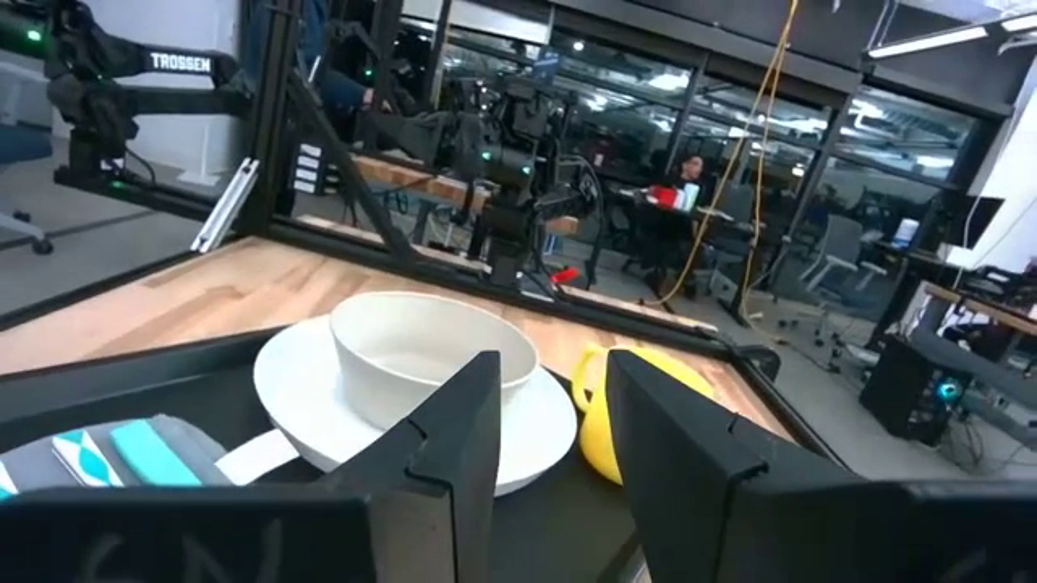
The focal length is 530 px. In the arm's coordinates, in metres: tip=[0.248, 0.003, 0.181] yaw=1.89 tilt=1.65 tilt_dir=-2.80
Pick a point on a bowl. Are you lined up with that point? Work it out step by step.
Bowl: pixel (420, 350)
Going straight down, the gripper lands: below the image
Gap right in the image ≈ -0.064 m
Gap up in the image ≈ 0.361 m
Image right, in the arm's axes = (cos(yaw), sin(yaw)) = (cos(1.89), sin(1.89)) = (-0.314, 0.949)
Image up, in the arm's axes = (-sin(yaw), cos(yaw)) = (-0.949, -0.314)
Move = gap right * image right + gap up * image up = -0.064 * (-0.314, 0.949) + 0.361 * (-0.949, -0.314) = (-0.322, -0.174) m
New position = tip + move = (0.248, 0.003) + (-0.322, -0.174) = (-0.074, -0.171) m
Length of the move = sqrt((-0.322)^2 + (-0.174)^2) = 0.366 m
Lined up (within 0.02 m)? 0.366 >= 0.02, so no
